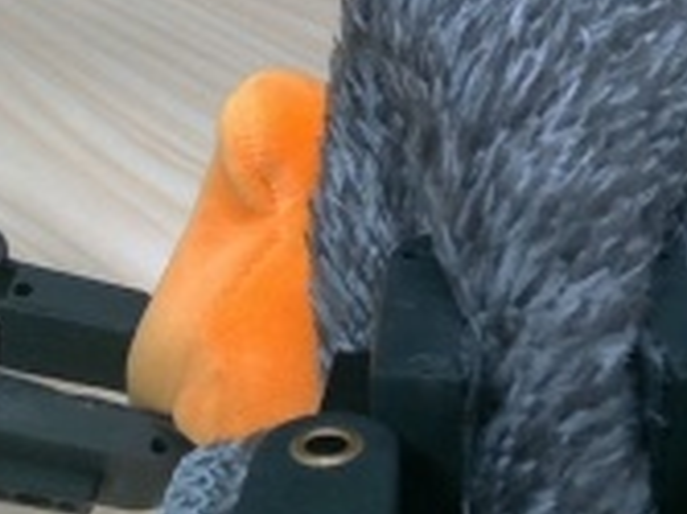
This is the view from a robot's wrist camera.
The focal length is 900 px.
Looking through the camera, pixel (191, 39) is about 31 cm away.
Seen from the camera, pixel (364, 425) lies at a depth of 7 cm.
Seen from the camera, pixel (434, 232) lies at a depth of 9 cm.
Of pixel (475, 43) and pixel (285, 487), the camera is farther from pixel (475, 43).
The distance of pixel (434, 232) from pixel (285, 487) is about 3 cm.
